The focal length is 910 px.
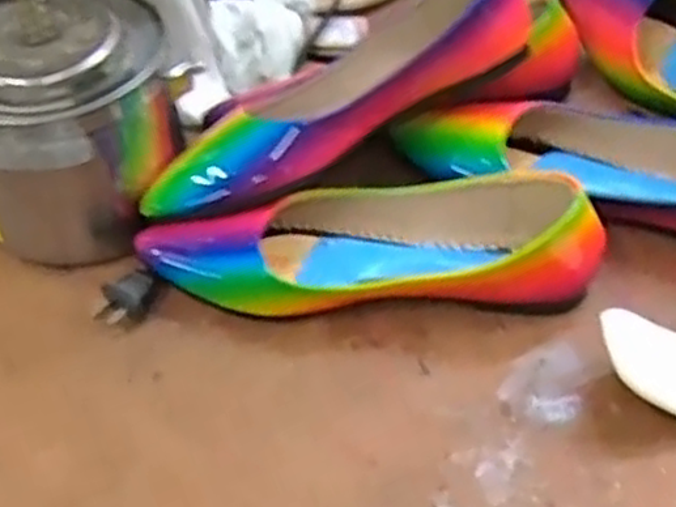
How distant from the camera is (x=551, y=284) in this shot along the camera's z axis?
19.51 inches

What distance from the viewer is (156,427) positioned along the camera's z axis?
463mm

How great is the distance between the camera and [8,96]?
1.618 feet

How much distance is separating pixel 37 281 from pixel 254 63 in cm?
23.4

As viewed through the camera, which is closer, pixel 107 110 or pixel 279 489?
pixel 279 489

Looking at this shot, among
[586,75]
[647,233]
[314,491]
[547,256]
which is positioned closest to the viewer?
[314,491]

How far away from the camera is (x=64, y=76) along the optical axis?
50.2 centimetres

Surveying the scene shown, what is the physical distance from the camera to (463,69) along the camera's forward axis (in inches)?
21.42

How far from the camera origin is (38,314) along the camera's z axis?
1.693 feet

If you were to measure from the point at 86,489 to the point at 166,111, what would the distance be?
0.217m

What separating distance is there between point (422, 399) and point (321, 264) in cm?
10.6

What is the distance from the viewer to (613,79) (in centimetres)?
62.8

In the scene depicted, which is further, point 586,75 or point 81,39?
point 586,75

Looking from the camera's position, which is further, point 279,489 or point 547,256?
point 547,256

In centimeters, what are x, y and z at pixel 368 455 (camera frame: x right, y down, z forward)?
(1.5, 10.0, 44.4)

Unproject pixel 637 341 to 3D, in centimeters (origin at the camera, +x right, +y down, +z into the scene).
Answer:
(14.8, 4.4, 44.9)

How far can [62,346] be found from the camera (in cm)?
50.1

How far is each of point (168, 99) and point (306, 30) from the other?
21.8cm

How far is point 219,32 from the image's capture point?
665 millimetres

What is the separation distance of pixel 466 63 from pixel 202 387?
9.60 inches

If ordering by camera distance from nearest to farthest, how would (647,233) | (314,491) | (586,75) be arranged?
(314,491) → (647,233) → (586,75)

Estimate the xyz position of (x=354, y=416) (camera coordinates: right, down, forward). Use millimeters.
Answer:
(9, 83, 459)

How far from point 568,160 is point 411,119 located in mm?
102
